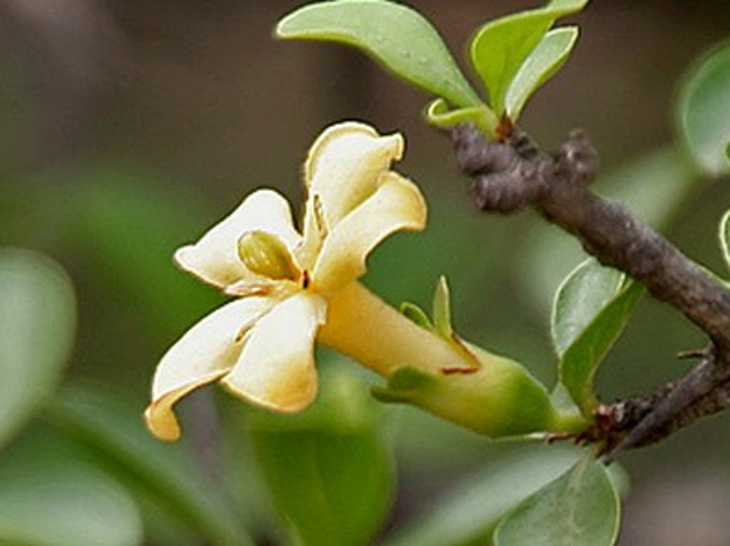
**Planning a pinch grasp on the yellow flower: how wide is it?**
2.3 centimeters

